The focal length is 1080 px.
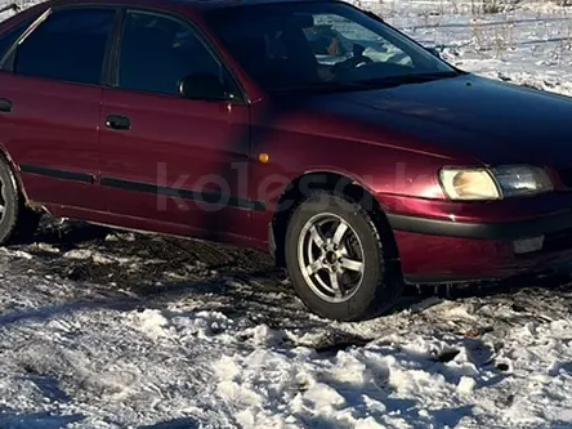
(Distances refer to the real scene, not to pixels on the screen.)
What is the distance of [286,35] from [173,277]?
1.46 meters

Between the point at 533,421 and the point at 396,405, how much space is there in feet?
1.69

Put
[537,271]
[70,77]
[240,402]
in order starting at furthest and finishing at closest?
[70,77]
[537,271]
[240,402]

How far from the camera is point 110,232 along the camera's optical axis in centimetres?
701

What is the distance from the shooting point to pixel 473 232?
4.69 metres

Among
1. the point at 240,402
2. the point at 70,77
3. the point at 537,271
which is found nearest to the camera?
the point at 240,402

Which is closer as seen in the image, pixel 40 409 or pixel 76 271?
pixel 40 409

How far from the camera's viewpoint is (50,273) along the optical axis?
611 centimetres

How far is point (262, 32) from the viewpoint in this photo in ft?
19.0

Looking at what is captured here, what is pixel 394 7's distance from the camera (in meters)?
24.0

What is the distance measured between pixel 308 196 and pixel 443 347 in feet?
3.18

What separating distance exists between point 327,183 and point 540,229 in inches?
39.6

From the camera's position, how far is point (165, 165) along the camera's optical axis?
5620mm

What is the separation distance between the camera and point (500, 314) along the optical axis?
16.8ft

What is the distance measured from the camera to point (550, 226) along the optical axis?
4.75 meters

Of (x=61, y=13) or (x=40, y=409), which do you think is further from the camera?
(x=61, y=13)

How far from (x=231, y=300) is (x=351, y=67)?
55.5 inches

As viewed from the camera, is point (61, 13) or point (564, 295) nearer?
point (564, 295)

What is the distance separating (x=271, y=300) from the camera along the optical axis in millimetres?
5496

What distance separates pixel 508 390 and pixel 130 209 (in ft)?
8.18

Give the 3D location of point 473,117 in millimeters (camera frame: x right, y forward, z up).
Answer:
(893, 5139, 460)

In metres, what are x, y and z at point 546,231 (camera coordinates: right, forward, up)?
(1.15, 4.75, -0.07)

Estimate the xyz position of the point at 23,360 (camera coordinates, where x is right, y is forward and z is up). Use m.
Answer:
(-1.14, 4.75, -0.63)
